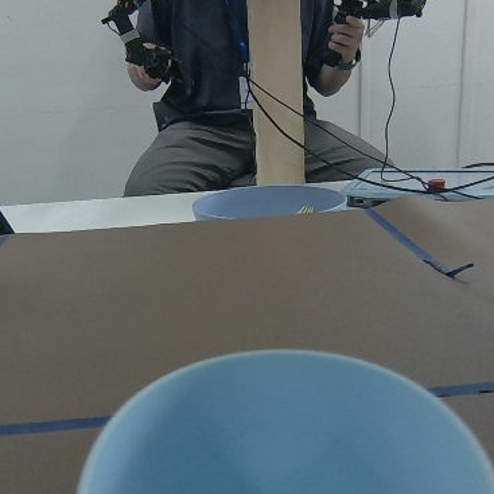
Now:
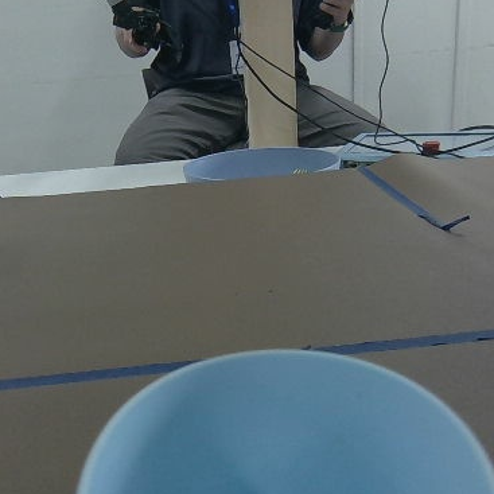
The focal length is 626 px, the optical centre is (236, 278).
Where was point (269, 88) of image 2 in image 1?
[278, 124]
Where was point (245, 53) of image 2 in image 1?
[254, 90]
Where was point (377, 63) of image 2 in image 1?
[384, 98]
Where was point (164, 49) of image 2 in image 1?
[175, 84]
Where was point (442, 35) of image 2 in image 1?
[448, 71]
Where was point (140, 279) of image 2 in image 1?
[150, 321]
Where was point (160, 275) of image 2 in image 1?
[170, 318]
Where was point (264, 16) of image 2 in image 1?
[273, 56]
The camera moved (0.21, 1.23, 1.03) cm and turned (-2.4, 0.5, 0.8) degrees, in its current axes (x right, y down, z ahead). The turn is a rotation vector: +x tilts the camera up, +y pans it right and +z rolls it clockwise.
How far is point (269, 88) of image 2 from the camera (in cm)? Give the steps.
In image 1: (278, 124)
Lens distortion: small
Without the rotation = (278, 124) rotated by (2.4, -0.5, -0.8) degrees = (271, 95)
Shift in y = 95 - 88 = 7 px, too small to triangulate
Depth: about 122.5 cm
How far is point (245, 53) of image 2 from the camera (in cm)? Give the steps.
In image 1: (254, 90)
Lens distortion: small
Without the rotation = (254, 90) rotated by (2.4, -0.5, -0.8) degrees = (246, 61)
Shift in y = 61 - 53 = 8 px, too small to triangulate
Depth: about 120.8 cm
